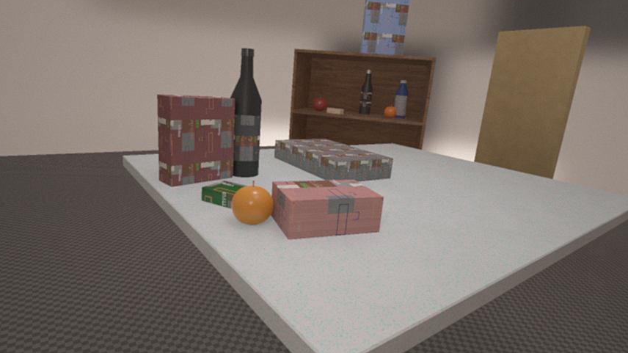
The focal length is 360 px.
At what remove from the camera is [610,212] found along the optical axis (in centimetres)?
83.6

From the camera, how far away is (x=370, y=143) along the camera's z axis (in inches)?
81.52

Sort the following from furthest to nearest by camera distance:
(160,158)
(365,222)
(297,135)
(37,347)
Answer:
(297,135) > (37,347) > (160,158) > (365,222)

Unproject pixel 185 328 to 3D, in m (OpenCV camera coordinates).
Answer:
(-0.536, 0.635, 1.491)

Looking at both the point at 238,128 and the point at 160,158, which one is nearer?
the point at 160,158

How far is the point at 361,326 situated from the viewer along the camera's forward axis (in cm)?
35.8

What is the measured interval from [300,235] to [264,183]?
0.307m

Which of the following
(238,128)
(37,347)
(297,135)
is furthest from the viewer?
(297,135)

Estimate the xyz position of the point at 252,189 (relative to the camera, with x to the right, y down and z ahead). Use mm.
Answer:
(-99, 21, 567)

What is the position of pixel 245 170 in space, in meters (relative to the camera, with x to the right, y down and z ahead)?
(-0.167, -0.014, 0.864)

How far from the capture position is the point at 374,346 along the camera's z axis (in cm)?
33.2

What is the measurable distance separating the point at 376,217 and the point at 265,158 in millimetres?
584

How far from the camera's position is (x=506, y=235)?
637mm

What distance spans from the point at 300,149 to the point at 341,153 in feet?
0.382

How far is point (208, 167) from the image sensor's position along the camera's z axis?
0.802m

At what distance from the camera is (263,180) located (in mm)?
853

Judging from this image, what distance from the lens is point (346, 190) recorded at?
0.602 m

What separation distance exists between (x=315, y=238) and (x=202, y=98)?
40.4cm

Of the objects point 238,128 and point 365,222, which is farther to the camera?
point 238,128

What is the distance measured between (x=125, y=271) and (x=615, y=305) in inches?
103.94

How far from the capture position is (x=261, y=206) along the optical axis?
0.558m

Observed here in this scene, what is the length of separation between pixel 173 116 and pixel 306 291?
48.1 centimetres
